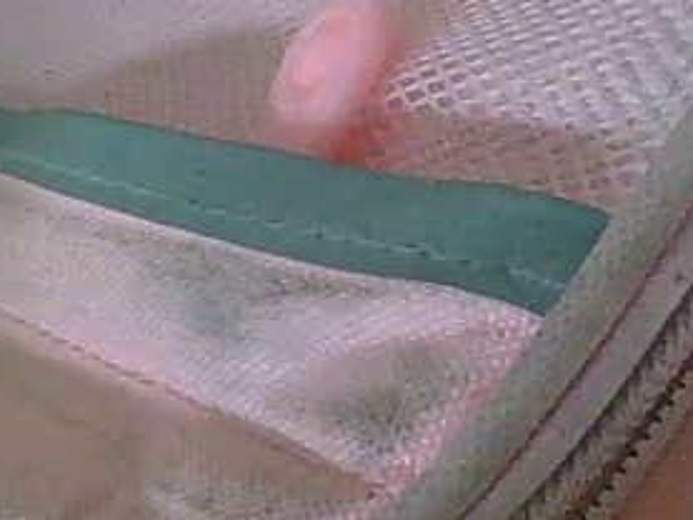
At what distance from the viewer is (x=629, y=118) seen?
0.090 m

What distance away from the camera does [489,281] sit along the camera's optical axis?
90mm

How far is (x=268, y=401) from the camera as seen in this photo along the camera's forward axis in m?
0.099

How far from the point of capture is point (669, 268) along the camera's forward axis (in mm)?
83

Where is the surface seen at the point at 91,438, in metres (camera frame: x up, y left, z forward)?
(-0.020, 0.028, 0.108)

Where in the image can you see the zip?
[606,451]

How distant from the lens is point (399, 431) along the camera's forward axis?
0.089m

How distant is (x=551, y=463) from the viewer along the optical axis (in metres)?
0.082

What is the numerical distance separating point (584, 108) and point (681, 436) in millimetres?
31

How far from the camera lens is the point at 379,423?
0.296ft

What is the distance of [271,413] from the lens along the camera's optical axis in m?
0.098

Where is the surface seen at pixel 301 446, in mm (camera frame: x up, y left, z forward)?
(-18, 4, 94)
